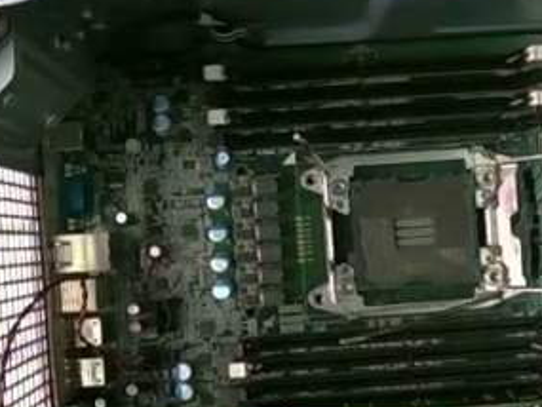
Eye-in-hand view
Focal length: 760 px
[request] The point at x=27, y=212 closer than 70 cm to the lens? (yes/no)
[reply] Yes.
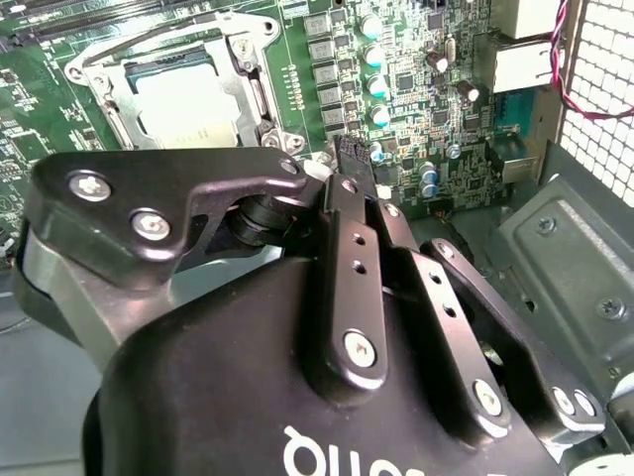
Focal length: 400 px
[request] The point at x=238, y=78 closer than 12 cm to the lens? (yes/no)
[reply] No.
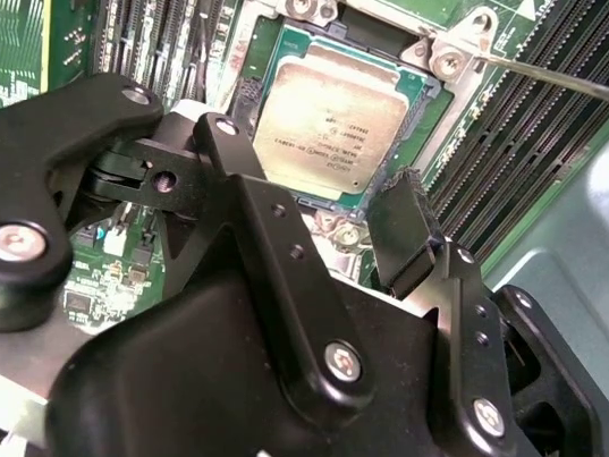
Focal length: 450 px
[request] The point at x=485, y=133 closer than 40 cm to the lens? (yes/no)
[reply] Yes.
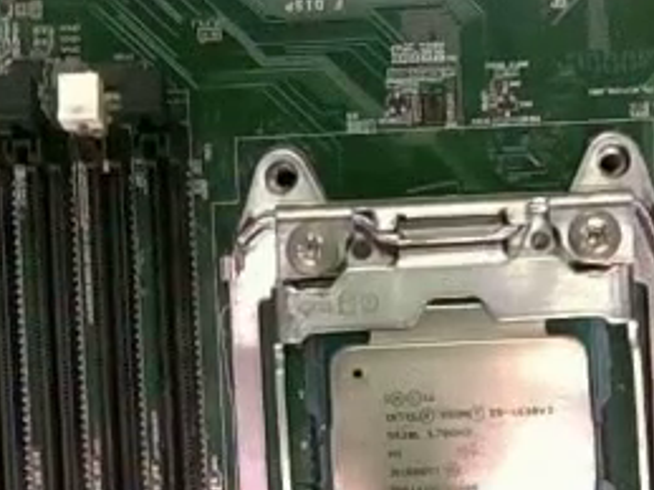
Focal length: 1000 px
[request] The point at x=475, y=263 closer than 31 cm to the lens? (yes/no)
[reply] Yes.
